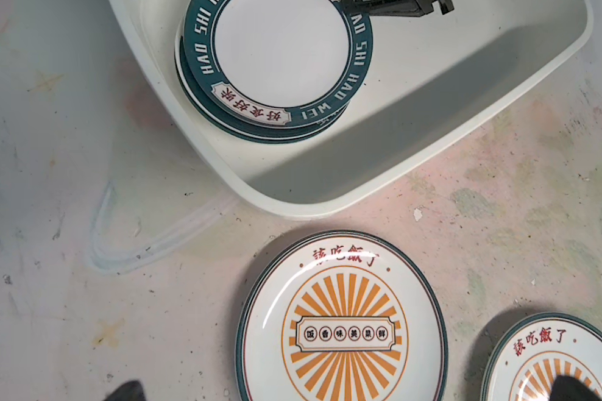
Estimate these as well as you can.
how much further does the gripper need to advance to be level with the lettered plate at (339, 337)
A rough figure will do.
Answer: 184 millimetres.
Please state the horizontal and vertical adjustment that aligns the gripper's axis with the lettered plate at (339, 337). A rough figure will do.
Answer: Left by 8 millimetres, down by 206 millimetres.
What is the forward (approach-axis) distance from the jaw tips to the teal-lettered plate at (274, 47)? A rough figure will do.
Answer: 344 millimetres.
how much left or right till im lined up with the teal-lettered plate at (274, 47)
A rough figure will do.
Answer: Left by 75 millimetres.
